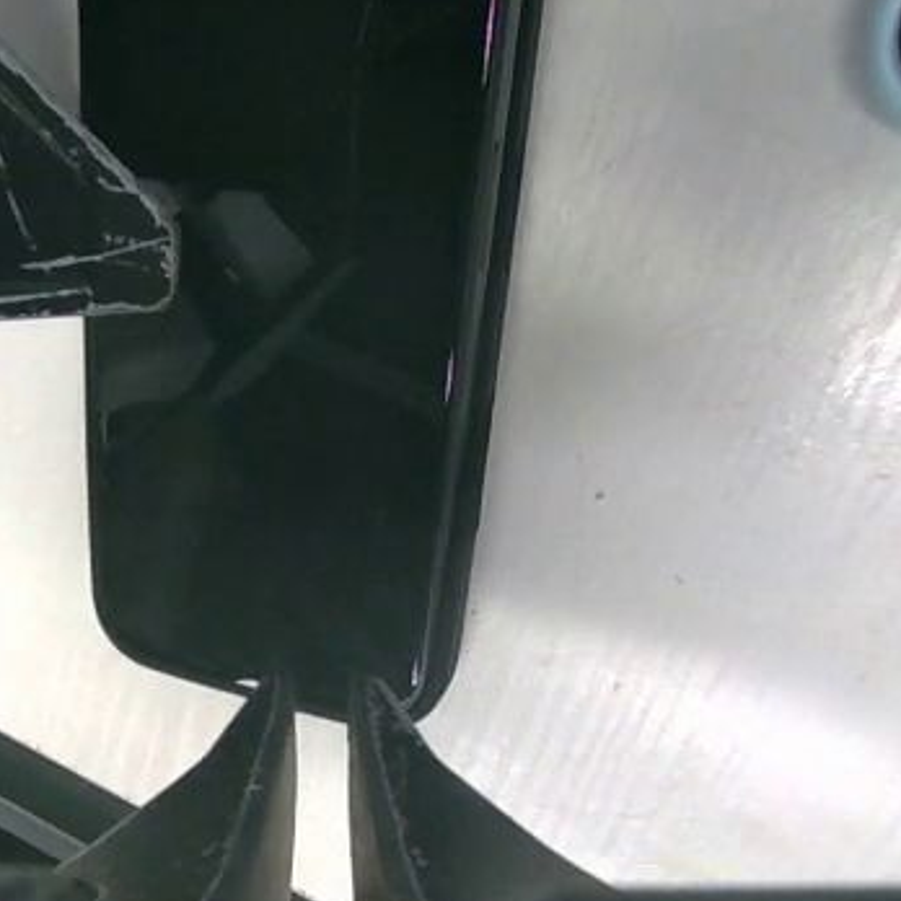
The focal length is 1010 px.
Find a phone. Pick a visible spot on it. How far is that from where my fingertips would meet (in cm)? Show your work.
Where the fingertips would meet: at (319, 699), depth ≈ 14.9 cm
Phone: at (317, 107), depth ≈ 16.0 cm
Ahead = object depth − fingertip depth = 16.0 − 14.9 = 1.1 cm
Right of the fingertips ≈ -0.1 cm
Down from the fingertips ≈ -9.3 cm
Total distance = √(ahead² + right² + down²) = √(1.1² + (-0.1)² + (-9.3)²) = 9.4 cm
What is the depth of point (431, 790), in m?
0.10
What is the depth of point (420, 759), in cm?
10.9
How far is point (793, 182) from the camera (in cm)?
14.8
